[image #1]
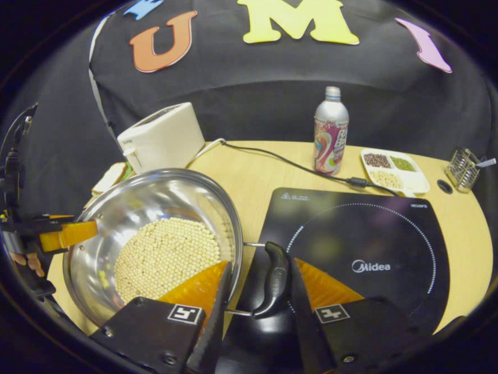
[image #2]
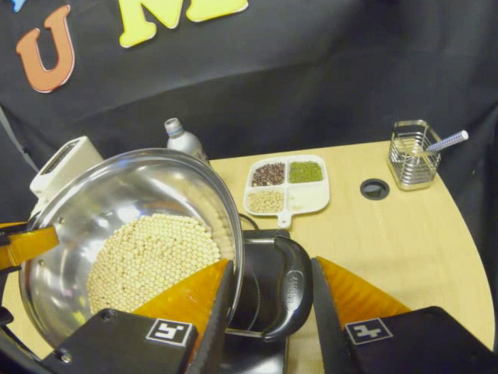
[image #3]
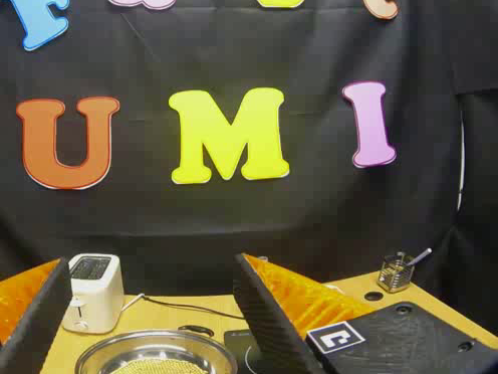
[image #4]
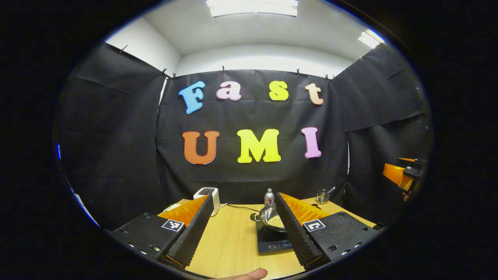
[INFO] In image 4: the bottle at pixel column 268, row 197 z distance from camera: 65.7 centimetres
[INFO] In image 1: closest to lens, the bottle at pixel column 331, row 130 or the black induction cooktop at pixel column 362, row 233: The black induction cooktop
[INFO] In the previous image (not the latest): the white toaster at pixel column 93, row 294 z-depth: 55.6 centimetres
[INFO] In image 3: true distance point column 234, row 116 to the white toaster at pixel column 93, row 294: 65.7 centimetres
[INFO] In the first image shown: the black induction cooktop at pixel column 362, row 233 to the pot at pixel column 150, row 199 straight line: 29.6 centimetres
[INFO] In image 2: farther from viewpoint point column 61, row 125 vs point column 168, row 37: Point column 61, row 125
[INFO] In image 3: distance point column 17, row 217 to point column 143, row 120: 51.5 centimetres
